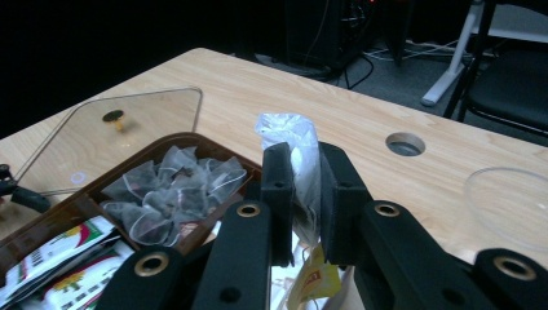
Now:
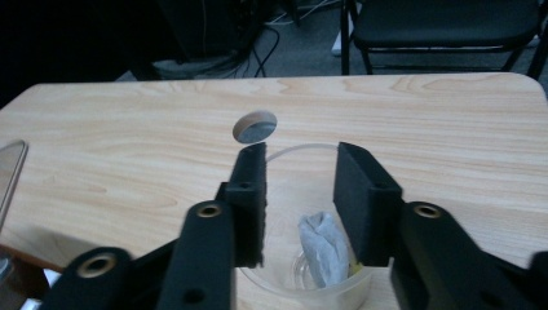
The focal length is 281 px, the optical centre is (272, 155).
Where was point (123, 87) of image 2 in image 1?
[281, 74]
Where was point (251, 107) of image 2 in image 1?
[401, 128]
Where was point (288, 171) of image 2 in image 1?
[493, 181]
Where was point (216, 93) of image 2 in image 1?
[369, 107]
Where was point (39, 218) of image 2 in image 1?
hidden
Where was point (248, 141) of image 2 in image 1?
[399, 153]
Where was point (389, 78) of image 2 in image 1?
[531, 145]
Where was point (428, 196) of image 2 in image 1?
out of view
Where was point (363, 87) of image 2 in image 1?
[506, 145]
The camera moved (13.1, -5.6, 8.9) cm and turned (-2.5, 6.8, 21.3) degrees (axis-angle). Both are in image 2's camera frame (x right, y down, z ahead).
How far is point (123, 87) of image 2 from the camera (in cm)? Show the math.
Same point in image 1: (281, 74)
Lens distortion: small
With the camera's turn undone = (281, 74) rotated by (2.5, -6.8, -21.3) degrees = (215, 69)
Parallax in x = 215 - 123 = 92 px
Pixels from centre = 215 - 272 = -57 px
Depth = (focal length × move right - pixels from centre × move ahead) / parallax = (281 × 13.1 - (-57) × 8.9) / 92 = (3681.1 - (-507.3)) / 92 = 4188.4 / 92 = 45.5 cm
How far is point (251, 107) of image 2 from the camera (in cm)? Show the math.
Same point in image 1: (401, 128)
Lens distortion: small
With the camera's turn undone = (401, 128) rotated by (2.5, -6.8, -21.3) degrees = (344, 80)
Parallax in x = 344 - 251 = 93 px
Pixels from centre = 344 - 272 = 72 px
Depth = (focal length × move right - pixels from centre × move ahead) / parallax = (281 × 13.1 - 72 × 8.9) / 93 = (3681.1 - 640.8) / 93 = 3040.3 / 93 = 32.7 cm
